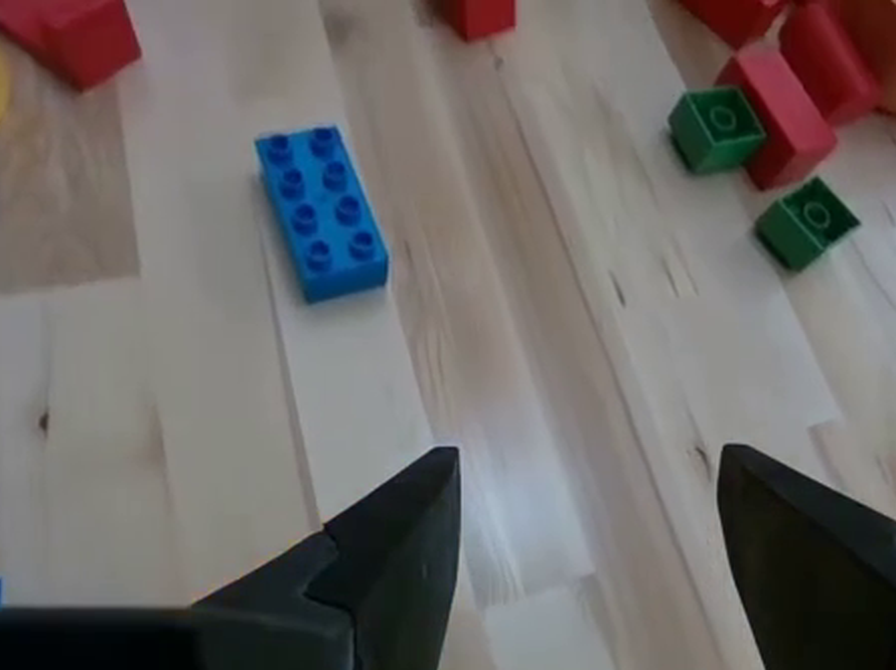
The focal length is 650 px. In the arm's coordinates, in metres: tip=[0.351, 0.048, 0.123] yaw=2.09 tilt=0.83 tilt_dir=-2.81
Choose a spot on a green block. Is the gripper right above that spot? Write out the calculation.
Green block: pixel (717, 131)
Where the gripper would land: (482, 581)
Offset right in the image ≈ 0.101 m
Offset up in the image ≈ 0.200 m
Image right, in the arm's axes = (cos(yaw), sin(yaw)) = (cos(2.09), sin(2.09)) = (-0.496, 0.868)
Image up, in the arm's axes = (-sin(yaw), cos(yaw)) = (-0.868, -0.496)
Move = offset right × image right + offset up × image up = 0.101 × (-0.496, 0.868) + 0.200 × (-0.868, -0.496) = (-0.224, -0.012) m
Target = tip + move = (0.351, 0.048) + (-0.224, -0.012) = (0.127, 0.036) m
Distance to move = √((-0.224)² + (-0.012)²) = 0.224 m
Lined up (within 0.02 m)? 0.224 ≥ 0.02, so no
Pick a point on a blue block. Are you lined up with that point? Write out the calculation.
Blue block: pixel (309, 174)
Where the gripper would land: (482, 581)
Offset right in the image ≈ -0.075 m
Offset up in the image ≈ 0.142 m
Image right, in the arm's axes = (cos(yaw), sin(yaw)) = (cos(2.09), sin(2.09)) = (-0.496, 0.868)
Image up, in the arm's axes = (-sin(yaw), cos(yaw)) = (-0.868, -0.496)
Move = offset right × image right + offset up × image up = -0.075 × (-0.496, 0.868) + 0.142 × (-0.868, -0.496) = (-0.086, -0.136) m
Target = tip + move = (0.351, 0.048) + (-0.086, -0.136) = (0.265, -0.088) m
Distance to move = √((-0.086)² + (-0.136)²) = 0.161 m
Lined up (within 0.02 m)? 0.161 ≥ 0.02, so no
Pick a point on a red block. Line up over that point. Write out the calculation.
Red block: pixel (758, 71)
Where the gripper would land: (482, 581)
Offset right in the image ≈ 0.121 m
Offset up in the image ≈ 0.232 m
Image right, in the arm's axes = (cos(yaw), sin(yaw)) = (cos(2.09), sin(2.09)) = (-0.496, 0.868)
Image up, in the arm's axes = (-sin(yaw), cos(yaw)) = (-0.868, -0.496)
Move = offset right × image right + offset up × image up = 0.121 × (-0.496, 0.868) + 0.232 × (-0.868, -0.496) = (-0.261, -0.010) m
Target = tip + move = (0.351, 0.048) + (-0.261, -0.010) = (0.090, 0.038) m
Distance to move = √((-0.261)² + (-0.010)²) = 0.261 m
Lined up already (within 0.02 m)? 0.261 ≥ 0.02, so no
